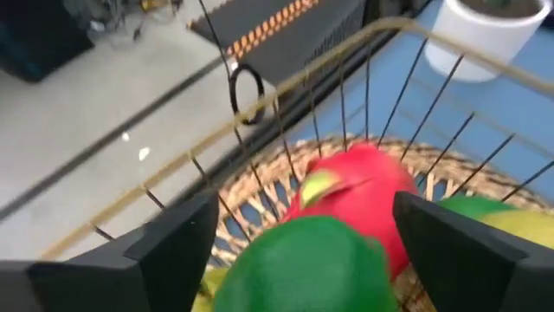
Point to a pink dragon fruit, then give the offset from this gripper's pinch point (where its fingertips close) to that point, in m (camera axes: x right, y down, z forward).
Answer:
(359,187), offset (0.036, -0.002, 0.053)

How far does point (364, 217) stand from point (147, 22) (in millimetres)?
2508

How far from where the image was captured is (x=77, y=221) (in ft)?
4.137

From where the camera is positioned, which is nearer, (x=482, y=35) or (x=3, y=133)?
(x=482, y=35)

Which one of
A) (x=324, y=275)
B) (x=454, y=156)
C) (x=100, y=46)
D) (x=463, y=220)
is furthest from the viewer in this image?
(x=100, y=46)

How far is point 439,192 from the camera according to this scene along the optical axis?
24.9cm

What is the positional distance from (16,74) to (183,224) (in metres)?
2.389

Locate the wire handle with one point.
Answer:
[299,80]

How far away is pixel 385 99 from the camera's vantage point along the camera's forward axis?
12.50 inches

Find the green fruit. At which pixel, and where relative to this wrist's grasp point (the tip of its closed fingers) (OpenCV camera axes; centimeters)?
[304, 259], offset (0.0, 2.1, 0.2)

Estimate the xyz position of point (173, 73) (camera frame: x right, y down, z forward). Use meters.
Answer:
(-0.677, -0.547, 1.786)

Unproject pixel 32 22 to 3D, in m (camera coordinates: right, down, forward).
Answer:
(-1.471, -0.813, 1.653)

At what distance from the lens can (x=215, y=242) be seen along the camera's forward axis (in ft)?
0.799

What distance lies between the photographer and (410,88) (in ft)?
1.057

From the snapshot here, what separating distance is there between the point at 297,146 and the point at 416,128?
128 mm

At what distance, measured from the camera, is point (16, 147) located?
1.539m

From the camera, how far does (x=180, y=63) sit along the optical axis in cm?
182.8

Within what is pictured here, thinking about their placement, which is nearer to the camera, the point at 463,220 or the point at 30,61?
the point at 463,220

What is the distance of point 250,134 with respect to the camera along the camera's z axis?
0.944 feet

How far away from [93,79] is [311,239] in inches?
85.49
